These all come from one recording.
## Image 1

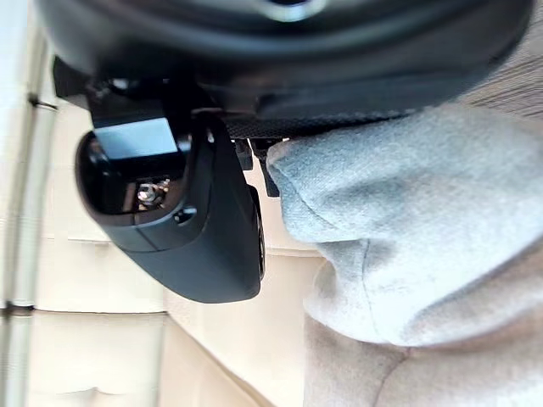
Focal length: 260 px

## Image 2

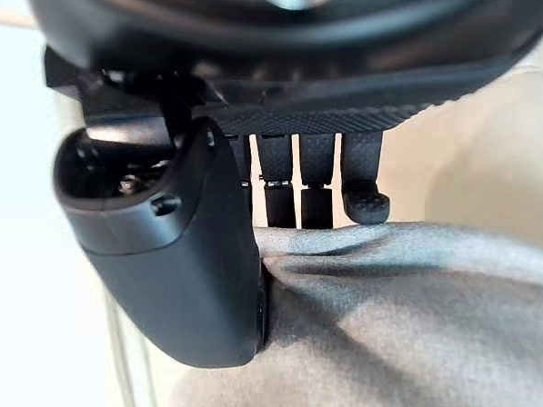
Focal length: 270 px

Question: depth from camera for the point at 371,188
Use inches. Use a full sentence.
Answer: Seen from the camera, the point at 371,188 lies at a depth of 4.8 in.

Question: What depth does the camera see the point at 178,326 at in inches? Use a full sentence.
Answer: The distance between the lens and the point at 178,326 is 2.8 in.

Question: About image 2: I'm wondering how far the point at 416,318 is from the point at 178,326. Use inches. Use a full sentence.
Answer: The straight-line distance between the point at 178,326 and the point at 416,318 is 3.1 in.

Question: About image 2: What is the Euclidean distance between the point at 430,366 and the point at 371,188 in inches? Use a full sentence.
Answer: A string stretched from the point at 430,366 to the point at 371,188 would measure 2.8 in.

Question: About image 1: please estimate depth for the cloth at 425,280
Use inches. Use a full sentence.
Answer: The distance from the camera to the cloth at 425,280 comes out to 3.2 in.

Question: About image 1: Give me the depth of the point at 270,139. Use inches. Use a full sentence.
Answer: Seen from the camera, the point at 270,139 lies at a depth of 3.1 in.

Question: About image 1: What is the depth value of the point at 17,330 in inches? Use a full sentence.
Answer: The depth at the point at 17,330 is 30.1 in.

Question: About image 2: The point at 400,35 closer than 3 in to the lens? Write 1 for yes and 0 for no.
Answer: 1

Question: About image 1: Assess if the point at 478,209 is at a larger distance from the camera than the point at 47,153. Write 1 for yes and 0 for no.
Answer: 0

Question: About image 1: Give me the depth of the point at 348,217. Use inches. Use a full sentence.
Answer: The depth of the point at 348,217 is 3.0 in.

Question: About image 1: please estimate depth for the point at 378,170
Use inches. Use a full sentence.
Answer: Seen from the camera, the point at 378,170 lies at a depth of 2.9 in.

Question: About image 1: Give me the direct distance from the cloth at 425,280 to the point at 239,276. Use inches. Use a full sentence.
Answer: The Euclidean distance from the cloth at 425,280 to the point at 239,276 measures 2.3 in.

